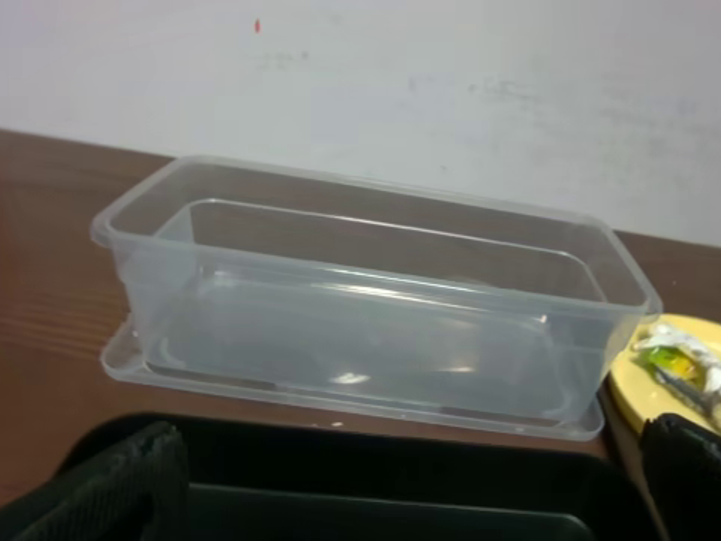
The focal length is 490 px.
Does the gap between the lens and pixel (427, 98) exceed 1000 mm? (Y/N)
N

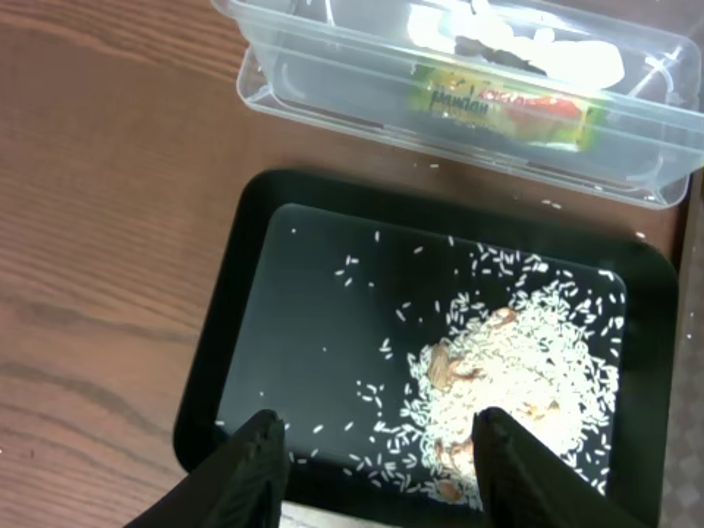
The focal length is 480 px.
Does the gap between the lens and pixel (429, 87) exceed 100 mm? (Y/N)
Y

